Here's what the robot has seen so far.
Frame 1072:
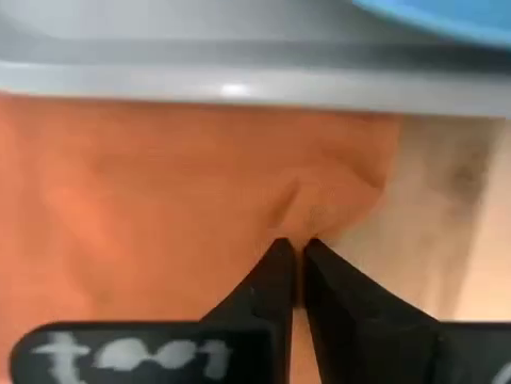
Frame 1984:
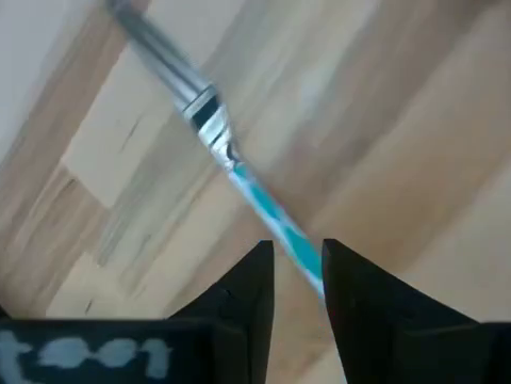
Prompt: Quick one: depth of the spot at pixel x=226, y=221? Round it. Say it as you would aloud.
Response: eighteen centimetres

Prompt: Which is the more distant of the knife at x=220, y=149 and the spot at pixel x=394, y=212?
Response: the knife at x=220, y=149

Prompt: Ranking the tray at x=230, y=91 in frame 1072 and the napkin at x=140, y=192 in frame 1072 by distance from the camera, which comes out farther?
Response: the napkin

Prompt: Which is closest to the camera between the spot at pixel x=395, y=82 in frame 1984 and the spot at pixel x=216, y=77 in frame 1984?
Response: the spot at pixel x=395, y=82 in frame 1984

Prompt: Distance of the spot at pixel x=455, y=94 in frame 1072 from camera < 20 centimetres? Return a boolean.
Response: true

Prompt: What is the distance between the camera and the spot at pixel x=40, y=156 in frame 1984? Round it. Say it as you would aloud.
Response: twenty-one centimetres

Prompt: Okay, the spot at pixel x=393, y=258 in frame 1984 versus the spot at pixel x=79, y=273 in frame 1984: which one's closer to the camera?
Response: the spot at pixel x=393, y=258 in frame 1984

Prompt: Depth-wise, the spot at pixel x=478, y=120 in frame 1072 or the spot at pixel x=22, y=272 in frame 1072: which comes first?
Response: the spot at pixel x=478, y=120 in frame 1072

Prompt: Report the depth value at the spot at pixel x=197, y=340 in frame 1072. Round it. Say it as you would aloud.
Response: four centimetres

